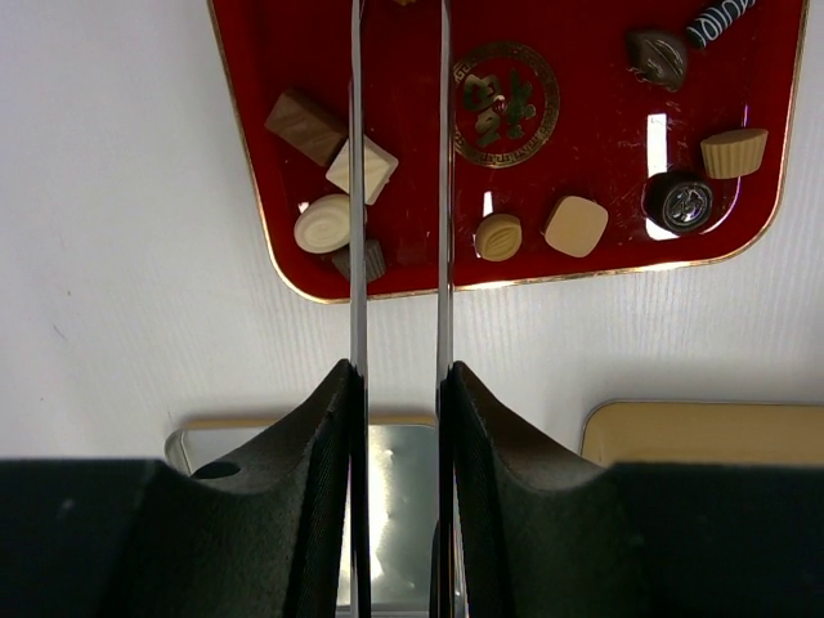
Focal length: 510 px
Which way is the white square from the gripper, left or right?
To center on the white square, the arm must translate left.

What is the depth gap between the gripper fingertips and the red tray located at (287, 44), along the approach direction only? Answer in millimetres.
Projected onto the approach axis, the distance from the fingertips to the red tray comes to 161 millimetres.

Left or right of the claw is the red tray?
Compared with the jaws, the red tray is off to the left.

Along the approach direction, how far must the gripper still advance to reach the white square? Answer in millimetres.
Looking down the gripper's axis, the fingertips are behind the white square by 121 millimetres.

